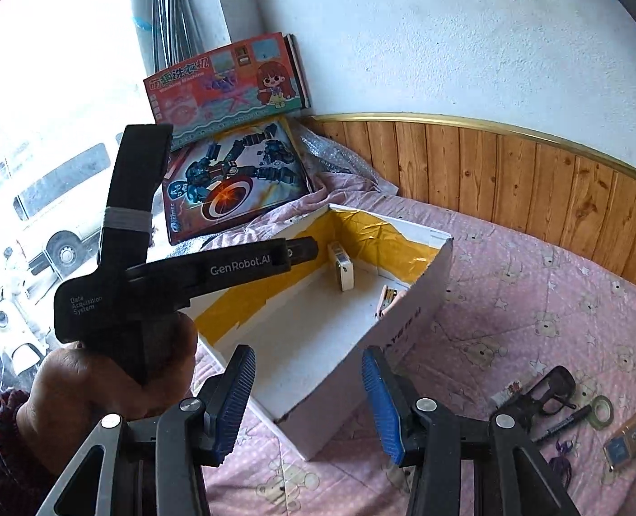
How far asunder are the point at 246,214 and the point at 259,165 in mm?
157

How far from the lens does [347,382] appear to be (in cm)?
22.7

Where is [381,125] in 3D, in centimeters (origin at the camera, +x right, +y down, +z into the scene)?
(17.2, -36.0, 67.7)

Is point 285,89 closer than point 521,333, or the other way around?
point 521,333

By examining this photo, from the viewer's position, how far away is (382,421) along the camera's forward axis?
0.081 metres

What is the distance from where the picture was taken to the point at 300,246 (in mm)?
194

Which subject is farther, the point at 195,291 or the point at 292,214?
the point at 292,214

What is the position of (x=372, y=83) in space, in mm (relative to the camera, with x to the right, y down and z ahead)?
(148, -465, 623)

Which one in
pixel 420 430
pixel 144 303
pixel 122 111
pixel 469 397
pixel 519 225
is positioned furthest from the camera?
pixel 122 111

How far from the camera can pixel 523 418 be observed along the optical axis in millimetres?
198

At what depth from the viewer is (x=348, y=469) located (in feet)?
0.738

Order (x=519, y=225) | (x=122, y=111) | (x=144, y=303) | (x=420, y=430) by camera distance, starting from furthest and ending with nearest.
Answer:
(x=122, y=111), (x=519, y=225), (x=144, y=303), (x=420, y=430)

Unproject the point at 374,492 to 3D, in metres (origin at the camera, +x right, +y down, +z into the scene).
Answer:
(0.059, 0.228, 0.197)

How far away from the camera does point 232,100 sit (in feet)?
2.468

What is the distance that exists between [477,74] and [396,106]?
240 mm

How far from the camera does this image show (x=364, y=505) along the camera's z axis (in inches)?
7.35

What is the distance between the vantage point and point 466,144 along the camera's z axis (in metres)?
0.527

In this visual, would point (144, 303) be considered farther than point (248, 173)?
No

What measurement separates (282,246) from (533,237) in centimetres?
59.7

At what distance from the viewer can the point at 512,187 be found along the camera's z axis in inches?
19.23

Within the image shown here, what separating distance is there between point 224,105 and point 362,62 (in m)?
0.441

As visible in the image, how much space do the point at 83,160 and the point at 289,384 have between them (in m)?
1.607

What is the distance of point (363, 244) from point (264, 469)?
14.43 inches
